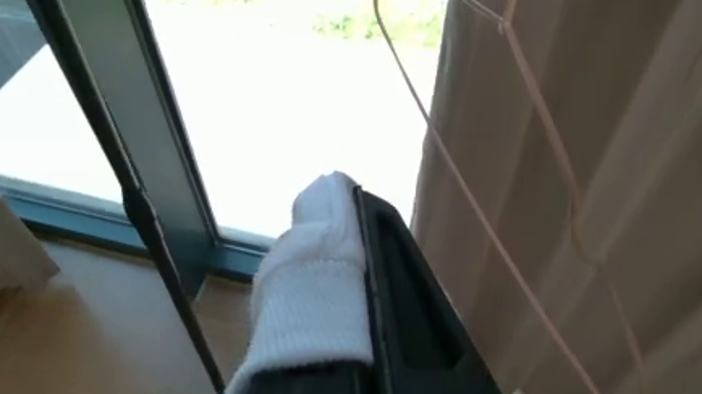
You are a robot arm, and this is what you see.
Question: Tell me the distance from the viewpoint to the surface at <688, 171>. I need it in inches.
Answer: Around 22.7 in.

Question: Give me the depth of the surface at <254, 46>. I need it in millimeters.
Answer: I'd estimate 918 mm.

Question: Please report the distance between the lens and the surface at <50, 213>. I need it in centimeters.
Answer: Maybe 152.5 cm.

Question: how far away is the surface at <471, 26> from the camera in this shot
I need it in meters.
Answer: That's 0.511 m.

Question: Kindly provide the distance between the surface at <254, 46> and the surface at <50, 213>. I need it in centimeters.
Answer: They're about 100.8 cm apart.

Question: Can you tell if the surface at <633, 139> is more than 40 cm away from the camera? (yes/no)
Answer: Yes.

